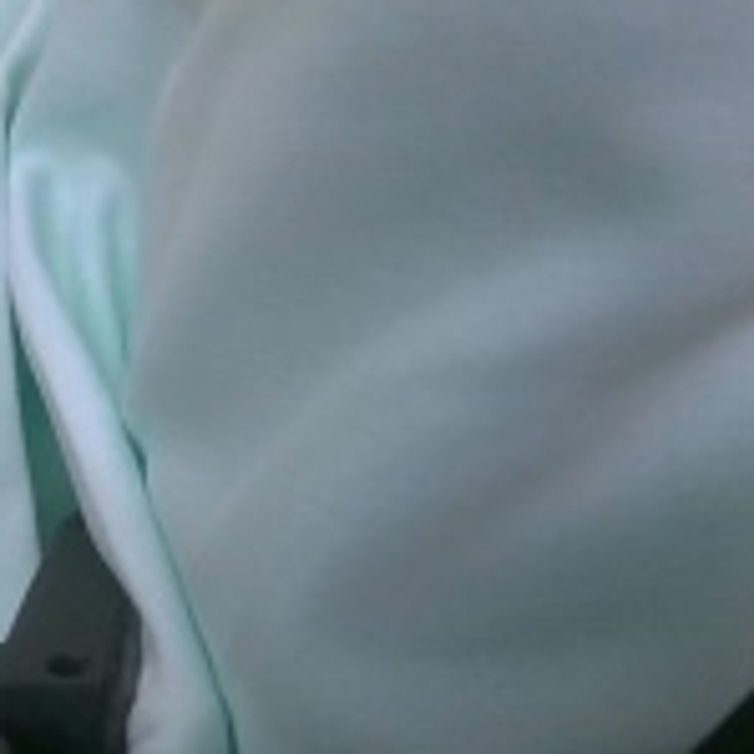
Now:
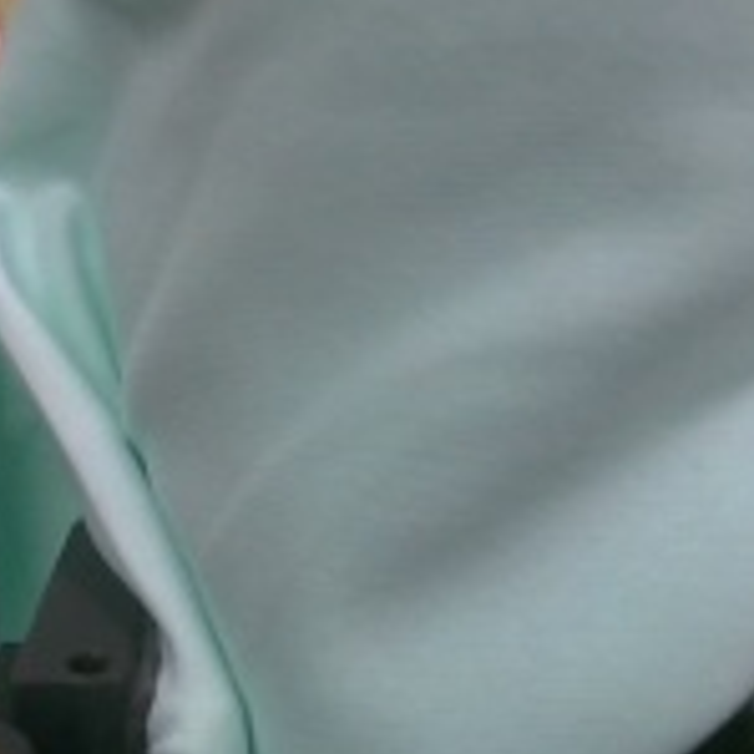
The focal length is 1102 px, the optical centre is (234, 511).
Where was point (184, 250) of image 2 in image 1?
moved
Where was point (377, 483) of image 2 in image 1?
moved
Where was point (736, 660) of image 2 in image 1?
moved
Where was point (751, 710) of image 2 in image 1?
on the gripper
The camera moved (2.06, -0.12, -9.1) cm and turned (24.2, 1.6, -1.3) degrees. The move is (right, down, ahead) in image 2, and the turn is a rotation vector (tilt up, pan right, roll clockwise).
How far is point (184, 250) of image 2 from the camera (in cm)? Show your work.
Same point in image 1: it moved, so can't triangulate
Depth ~ 8.4 cm
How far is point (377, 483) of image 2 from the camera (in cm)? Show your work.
Same point in image 1: it moved, so can't triangulate
Depth ~ 7.6 cm
